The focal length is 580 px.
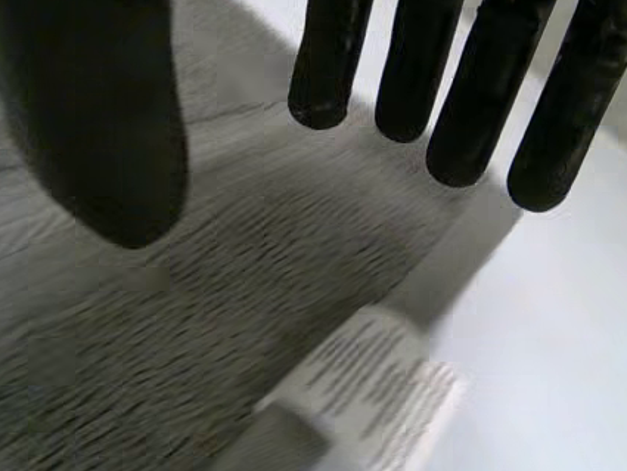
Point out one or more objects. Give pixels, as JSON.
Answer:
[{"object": "white label", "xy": [373, 402]}]

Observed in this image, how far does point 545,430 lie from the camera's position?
201 mm

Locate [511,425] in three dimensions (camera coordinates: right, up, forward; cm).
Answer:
(6.7, -6.4, 19.3)

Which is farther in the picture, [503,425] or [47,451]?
[503,425]

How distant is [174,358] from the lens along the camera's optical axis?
0.15 m

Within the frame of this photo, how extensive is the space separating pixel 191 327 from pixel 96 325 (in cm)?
2.3

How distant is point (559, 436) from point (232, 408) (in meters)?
0.13

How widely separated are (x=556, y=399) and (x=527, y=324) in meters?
0.03

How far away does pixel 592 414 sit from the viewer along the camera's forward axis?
0.729 ft

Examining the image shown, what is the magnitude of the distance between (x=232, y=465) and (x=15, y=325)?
5.7cm

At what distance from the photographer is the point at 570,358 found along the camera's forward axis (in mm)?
240

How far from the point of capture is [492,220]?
0.28 meters

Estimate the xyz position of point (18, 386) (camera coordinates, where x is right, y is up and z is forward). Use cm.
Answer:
(-6.0, -3.1, 12.4)

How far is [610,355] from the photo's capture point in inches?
10.22

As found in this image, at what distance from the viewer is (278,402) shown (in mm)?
151

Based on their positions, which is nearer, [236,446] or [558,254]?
[236,446]

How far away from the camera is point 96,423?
0.13 m

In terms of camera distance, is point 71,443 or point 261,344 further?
point 261,344
